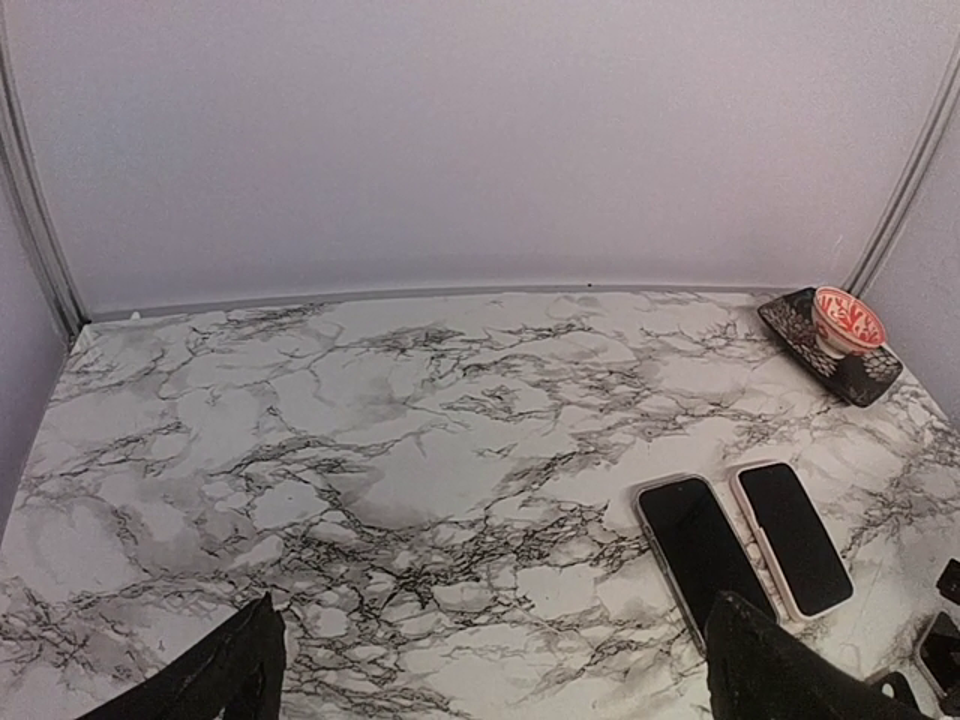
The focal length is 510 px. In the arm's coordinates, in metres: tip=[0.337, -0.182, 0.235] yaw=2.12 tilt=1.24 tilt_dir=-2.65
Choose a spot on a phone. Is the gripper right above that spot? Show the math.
Phone: at (812, 576)
Spot straight below the gripper: below the image
Offset right in the image ≈ 0.295 m
Offset up in the image ≈ 0.090 m
Image right, in the arm's axes = (cos(yaw), sin(yaw)) = (cos(2.12), sin(2.12)) = (-0.522, 0.853)
Image up, in the arm's axes = (-sin(yaw), cos(yaw)) = (-0.853, -0.522)
Move = offset right × image right + offset up × image up = 0.295 × (-0.522, 0.853) + 0.090 × (-0.853, -0.522) = (-0.231, 0.205) m
Target = tip + move = (0.337, -0.182) + (-0.231, 0.205) = (0.106, 0.023) m
Length of the move = √((-0.231)² + 0.205²) = 0.309 m
Lined up (within 0.02 m)? 0.309 ≥ 0.02, so no
